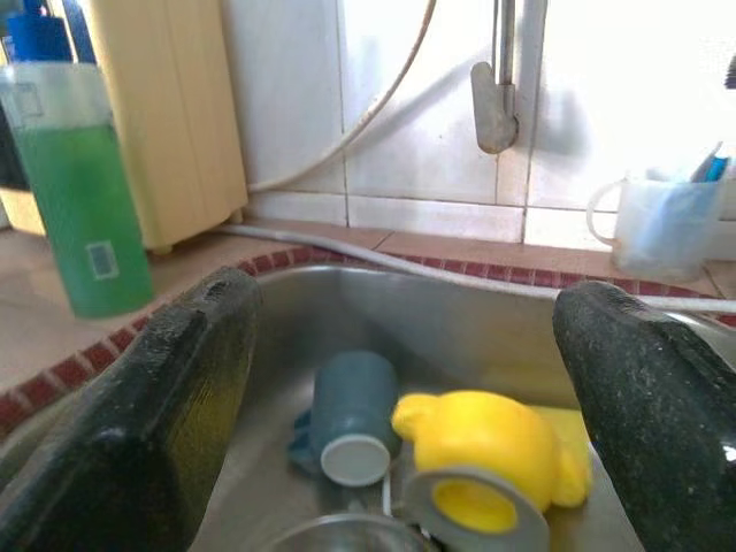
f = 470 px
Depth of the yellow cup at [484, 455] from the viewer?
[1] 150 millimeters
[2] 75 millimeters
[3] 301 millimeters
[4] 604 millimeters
3
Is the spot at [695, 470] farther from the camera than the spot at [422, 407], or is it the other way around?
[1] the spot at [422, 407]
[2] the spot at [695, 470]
1
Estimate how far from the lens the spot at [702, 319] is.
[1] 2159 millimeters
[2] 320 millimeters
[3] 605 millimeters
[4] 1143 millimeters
2
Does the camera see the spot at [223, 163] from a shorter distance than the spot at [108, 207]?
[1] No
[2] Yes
1
